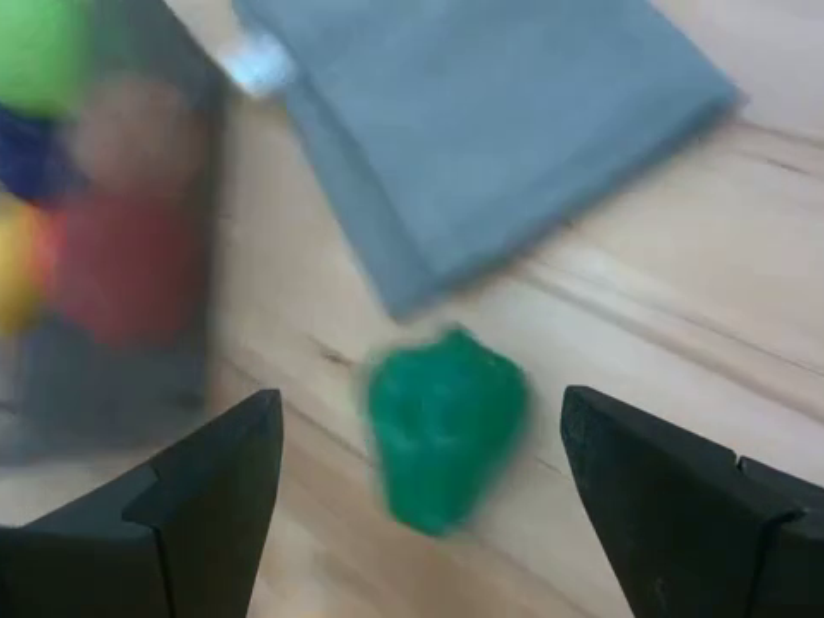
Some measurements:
Looking at the image, the light green fruit at (16, 43) is positioned relative to the green toy pepper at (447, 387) in this vertical direction: up.
direction to move the green toy pepper to reach the light green fruit at (16, 43), left or right: left
